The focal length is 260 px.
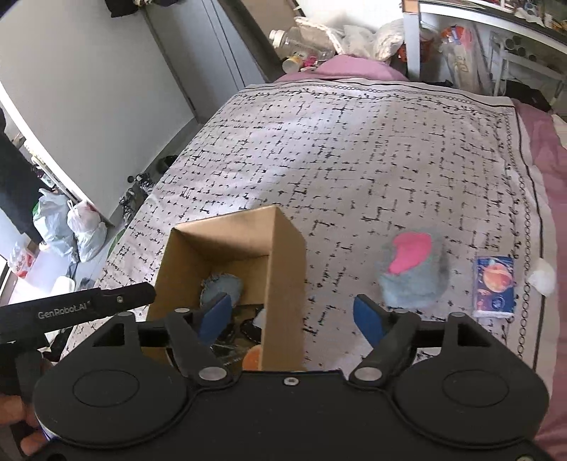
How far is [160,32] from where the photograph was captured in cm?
108.5

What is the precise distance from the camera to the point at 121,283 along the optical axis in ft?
1.34

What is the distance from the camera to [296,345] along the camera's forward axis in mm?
245

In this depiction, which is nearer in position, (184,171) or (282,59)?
(184,171)

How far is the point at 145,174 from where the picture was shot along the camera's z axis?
1.26m

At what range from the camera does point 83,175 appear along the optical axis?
103.2 cm

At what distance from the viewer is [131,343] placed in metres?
0.06

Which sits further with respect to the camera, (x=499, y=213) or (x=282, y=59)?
(x=282, y=59)

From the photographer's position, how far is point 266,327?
7.85 inches

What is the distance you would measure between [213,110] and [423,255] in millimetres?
1662

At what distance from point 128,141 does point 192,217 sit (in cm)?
118.5

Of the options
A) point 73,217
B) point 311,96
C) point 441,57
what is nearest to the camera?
point 311,96

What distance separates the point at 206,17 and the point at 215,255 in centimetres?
131.9

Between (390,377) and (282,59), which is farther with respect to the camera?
(282,59)

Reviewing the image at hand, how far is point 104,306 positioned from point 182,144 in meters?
1.64

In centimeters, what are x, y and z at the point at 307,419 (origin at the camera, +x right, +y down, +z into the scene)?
(0.3, 3.7, 4.3)

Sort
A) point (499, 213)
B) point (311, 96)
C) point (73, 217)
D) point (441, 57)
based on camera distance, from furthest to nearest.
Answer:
point (73, 217) > point (441, 57) > point (311, 96) > point (499, 213)

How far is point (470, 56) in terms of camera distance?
0.57m

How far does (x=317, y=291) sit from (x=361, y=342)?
8.1cm

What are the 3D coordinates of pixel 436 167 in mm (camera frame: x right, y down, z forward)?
(225, -103, 358)

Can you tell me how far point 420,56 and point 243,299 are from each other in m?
0.82

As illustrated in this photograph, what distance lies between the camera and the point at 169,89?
1.37 meters

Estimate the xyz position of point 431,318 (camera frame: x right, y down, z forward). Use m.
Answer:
(0.154, 0.094, 0.252)
